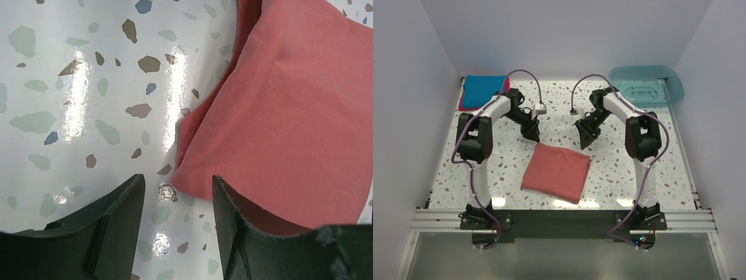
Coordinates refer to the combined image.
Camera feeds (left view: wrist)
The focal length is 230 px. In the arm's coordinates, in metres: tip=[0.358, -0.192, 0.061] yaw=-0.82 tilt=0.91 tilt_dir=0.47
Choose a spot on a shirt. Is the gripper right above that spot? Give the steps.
Shirt: at (291, 116)
Going straight down, the gripper lands at: (160, 171)
Offset right in the image ≈ 0.119 m
Offset up in the image ≈ 0.049 m
Image right, in the arm's axes = (cos(yaw), sin(yaw)) = (cos(-0.82), sin(-0.82)) = (0.682, -0.731)
Image up, in the arm's axes = (-sin(yaw), cos(yaw)) = (0.731, 0.682)
Move = offset right × image right + offset up × image up = 0.119 × (0.682, -0.731) + 0.049 × (0.731, 0.682) = (0.117, -0.054) m
New position = tip + move = (0.358, -0.192) + (0.117, -0.054) = (0.475, -0.246) m
Length of the move = √(0.117² + (-0.054)²) = 0.129 m
Lined up (within 0.02 m)? 0.129 ≥ 0.02, so no
